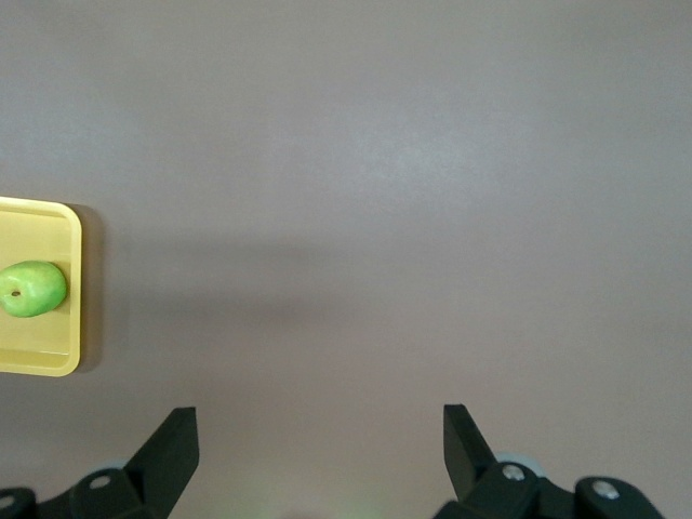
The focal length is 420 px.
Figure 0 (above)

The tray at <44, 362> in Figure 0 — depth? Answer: ~0.641 m.
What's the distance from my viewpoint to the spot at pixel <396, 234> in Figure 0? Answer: ~0.630 m.
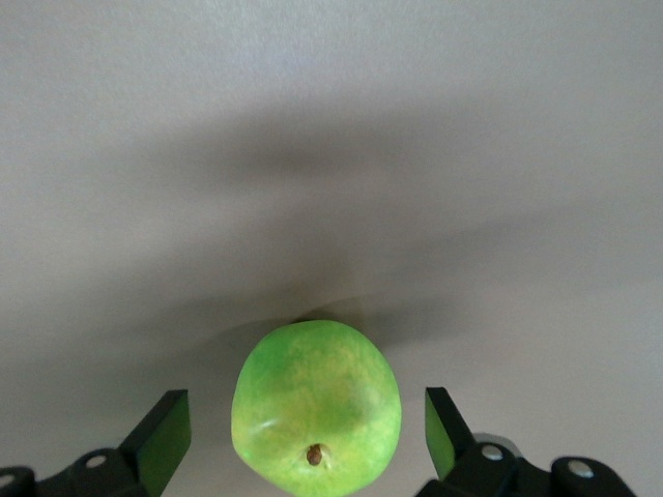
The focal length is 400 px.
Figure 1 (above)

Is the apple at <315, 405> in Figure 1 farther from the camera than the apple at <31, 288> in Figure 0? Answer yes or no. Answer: No.
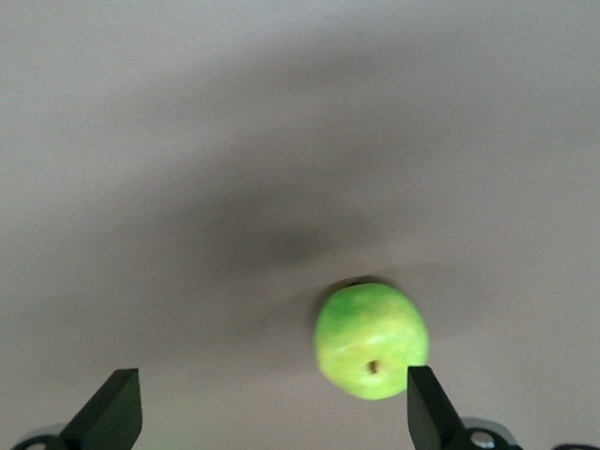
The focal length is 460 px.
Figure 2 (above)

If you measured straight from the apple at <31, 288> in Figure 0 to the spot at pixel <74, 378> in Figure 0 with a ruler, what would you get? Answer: ~0.179 m.
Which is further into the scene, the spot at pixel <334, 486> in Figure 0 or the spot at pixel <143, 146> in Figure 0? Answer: The spot at pixel <334, 486> in Figure 0.
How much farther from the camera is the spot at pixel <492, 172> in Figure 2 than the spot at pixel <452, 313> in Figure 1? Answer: 0.096 m.
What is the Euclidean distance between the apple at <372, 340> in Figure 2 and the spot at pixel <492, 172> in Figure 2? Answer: ~0.147 m.
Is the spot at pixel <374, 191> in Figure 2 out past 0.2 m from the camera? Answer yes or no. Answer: Yes.
